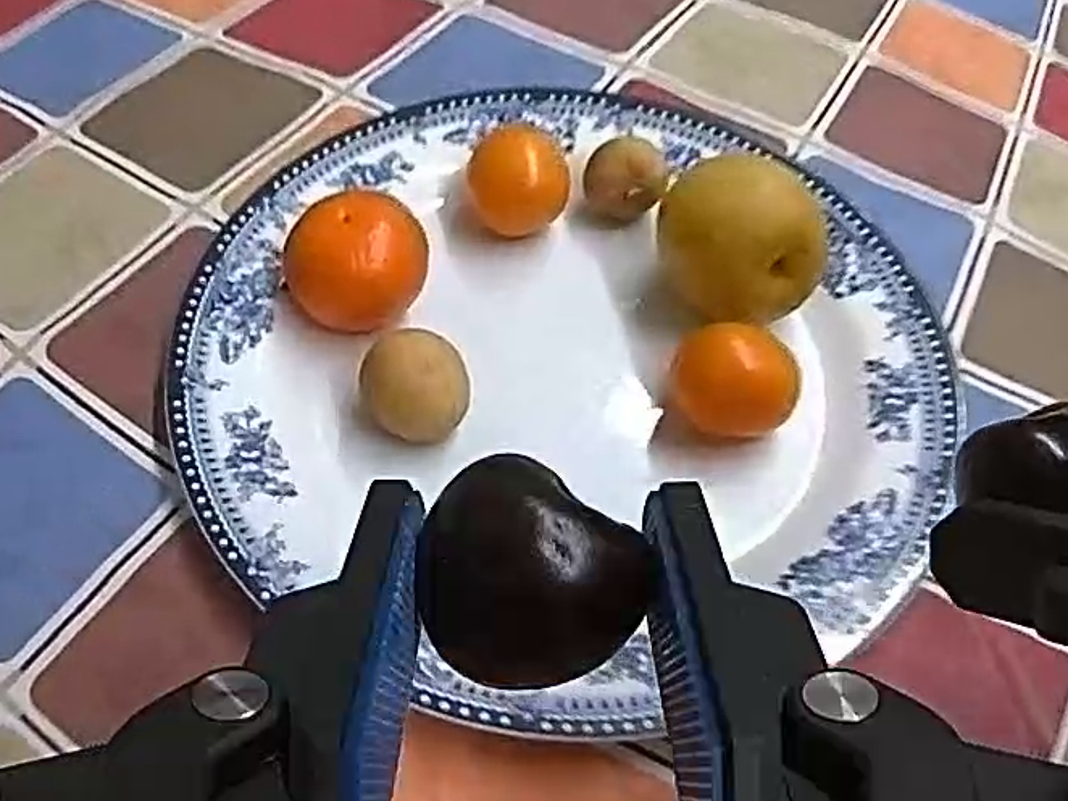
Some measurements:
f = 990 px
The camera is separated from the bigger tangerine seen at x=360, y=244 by 0.259m.
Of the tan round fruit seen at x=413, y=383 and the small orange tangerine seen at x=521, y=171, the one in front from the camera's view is the tan round fruit.
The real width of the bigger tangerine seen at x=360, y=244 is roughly 0.039m.
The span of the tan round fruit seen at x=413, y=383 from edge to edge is 0.028m.
